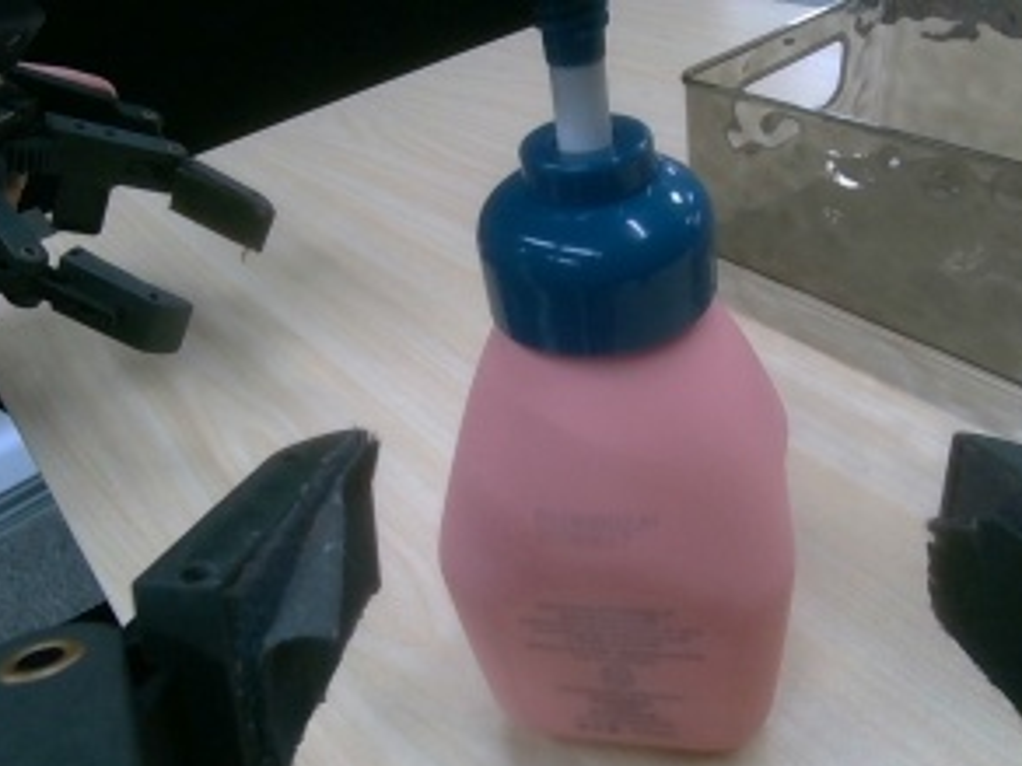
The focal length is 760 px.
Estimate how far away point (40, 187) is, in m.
0.298
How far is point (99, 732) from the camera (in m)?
0.053
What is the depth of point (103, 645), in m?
0.062
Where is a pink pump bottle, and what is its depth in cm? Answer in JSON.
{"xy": [617, 547], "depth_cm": 12.8}
